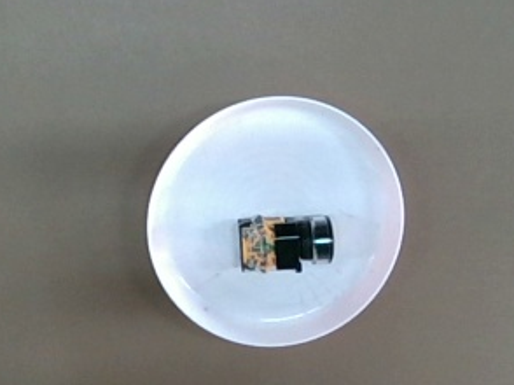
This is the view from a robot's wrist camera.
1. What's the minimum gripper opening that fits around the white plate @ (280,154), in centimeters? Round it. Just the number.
18
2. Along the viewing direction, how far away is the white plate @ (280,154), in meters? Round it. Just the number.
0.48
